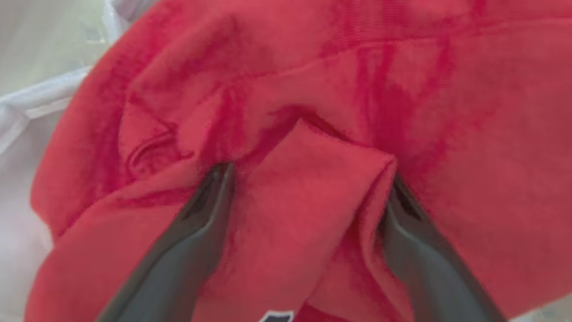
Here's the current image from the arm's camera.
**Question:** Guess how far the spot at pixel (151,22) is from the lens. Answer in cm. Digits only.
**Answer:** 9.7

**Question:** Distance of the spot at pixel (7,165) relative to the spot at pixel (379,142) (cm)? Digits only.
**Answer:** 10.8

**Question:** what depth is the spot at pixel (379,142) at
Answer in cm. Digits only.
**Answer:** 9.5

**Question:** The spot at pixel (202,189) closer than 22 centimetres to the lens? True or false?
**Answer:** true

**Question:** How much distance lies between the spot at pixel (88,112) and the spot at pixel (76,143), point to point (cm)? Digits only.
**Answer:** 1.0

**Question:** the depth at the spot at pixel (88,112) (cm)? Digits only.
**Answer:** 10.0

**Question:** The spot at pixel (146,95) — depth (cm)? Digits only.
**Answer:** 9.7

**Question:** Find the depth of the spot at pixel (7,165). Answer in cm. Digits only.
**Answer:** 9.9

